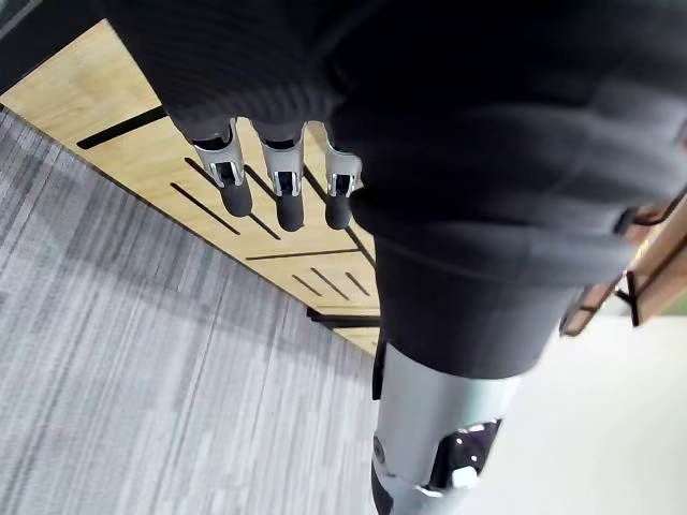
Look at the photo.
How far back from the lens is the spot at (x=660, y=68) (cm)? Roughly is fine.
Somewhere near 5 cm.
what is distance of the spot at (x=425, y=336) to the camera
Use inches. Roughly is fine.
Somewhere near 4 in.
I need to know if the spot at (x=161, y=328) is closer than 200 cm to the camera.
yes
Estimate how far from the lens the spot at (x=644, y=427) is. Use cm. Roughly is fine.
Its depth is about 156 cm.
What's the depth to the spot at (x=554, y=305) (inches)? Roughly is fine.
Approximately 3 in.
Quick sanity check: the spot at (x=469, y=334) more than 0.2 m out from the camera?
no
